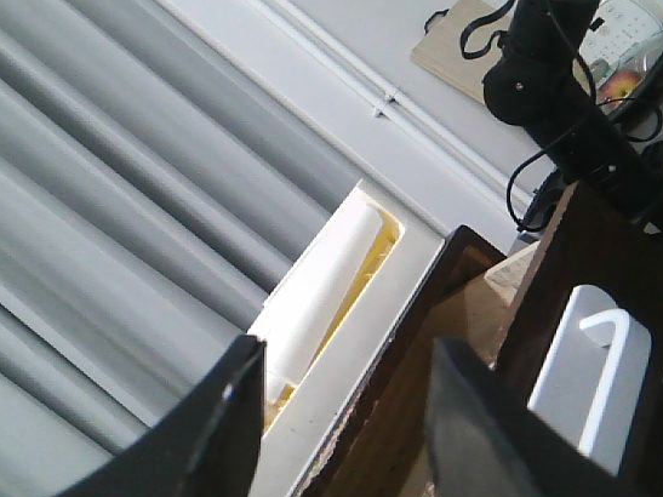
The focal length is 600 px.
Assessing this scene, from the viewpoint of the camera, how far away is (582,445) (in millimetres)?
215

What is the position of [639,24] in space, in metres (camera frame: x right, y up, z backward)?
(0.541, 0.392, -1.021)

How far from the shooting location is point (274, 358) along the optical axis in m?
0.34

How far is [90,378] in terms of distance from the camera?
2.679ft

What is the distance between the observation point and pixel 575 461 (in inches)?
2.77

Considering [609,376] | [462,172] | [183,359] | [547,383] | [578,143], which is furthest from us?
[462,172]

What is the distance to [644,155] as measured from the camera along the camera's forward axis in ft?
1.71

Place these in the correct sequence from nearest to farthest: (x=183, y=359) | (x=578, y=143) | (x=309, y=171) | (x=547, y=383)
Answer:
(x=547, y=383) → (x=578, y=143) → (x=183, y=359) → (x=309, y=171)

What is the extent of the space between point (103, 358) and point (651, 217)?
2.251 ft

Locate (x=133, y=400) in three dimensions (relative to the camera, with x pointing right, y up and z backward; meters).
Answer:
(-0.259, -0.198, -0.812)

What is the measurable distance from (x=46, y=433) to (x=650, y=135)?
897 millimetres

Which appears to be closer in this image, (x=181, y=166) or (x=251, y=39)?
(x=181, y=166)

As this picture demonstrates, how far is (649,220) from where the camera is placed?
0.49 m

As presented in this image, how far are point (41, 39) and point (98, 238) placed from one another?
1.382 ft

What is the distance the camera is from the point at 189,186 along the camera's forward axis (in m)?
1.00

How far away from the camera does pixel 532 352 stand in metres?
0.26

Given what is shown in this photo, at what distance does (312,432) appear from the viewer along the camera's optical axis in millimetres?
324

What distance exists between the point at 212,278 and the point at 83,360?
0.715 feet

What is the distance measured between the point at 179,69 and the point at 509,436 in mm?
1164

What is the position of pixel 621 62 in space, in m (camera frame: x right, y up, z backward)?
(0.521, 0.334, -1.050)

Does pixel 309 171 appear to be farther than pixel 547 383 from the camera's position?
Yes

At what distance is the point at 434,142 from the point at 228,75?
45.0cm

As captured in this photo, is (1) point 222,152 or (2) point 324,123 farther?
(2) point 324,123
